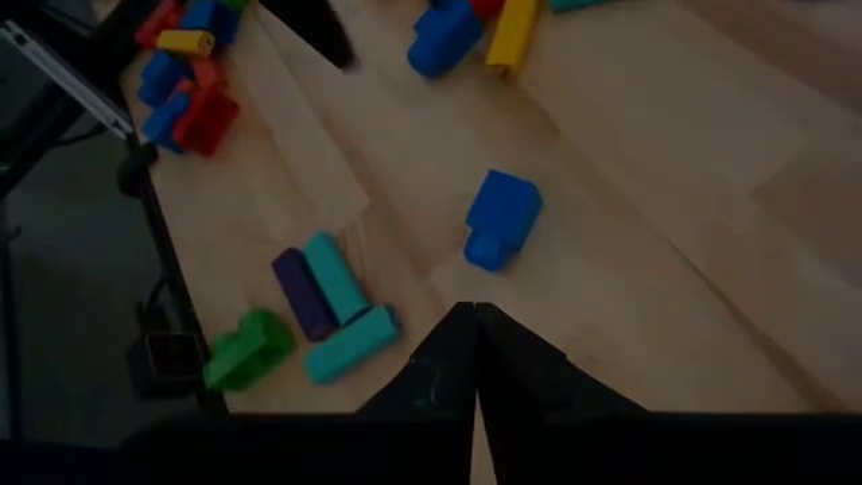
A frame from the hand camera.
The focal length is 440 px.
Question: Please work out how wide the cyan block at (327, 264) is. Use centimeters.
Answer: Probably around 2.6 cm.

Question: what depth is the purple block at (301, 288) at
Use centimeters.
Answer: The depth is 33.3 cm.

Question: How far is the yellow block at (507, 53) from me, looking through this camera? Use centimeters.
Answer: About 31.3 cm from the camera.

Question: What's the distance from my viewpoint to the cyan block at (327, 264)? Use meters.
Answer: About 0.330 m from the camera.

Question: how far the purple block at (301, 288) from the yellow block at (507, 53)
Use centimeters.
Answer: About 23.1 cm, straight-line.

